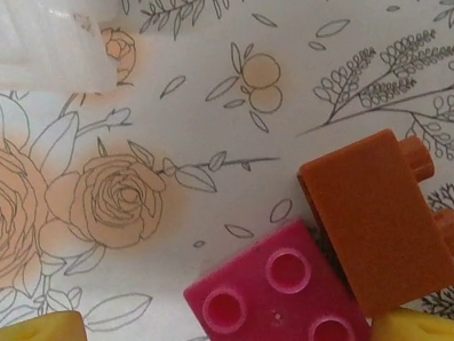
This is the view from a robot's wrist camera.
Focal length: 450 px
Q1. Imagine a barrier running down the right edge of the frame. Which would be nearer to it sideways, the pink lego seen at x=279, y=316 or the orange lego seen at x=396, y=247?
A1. The orange lego.

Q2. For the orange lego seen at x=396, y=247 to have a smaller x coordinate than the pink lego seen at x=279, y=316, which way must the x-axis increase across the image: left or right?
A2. Left.

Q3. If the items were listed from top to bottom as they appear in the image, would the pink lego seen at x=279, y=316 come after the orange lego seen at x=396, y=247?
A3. Yes.

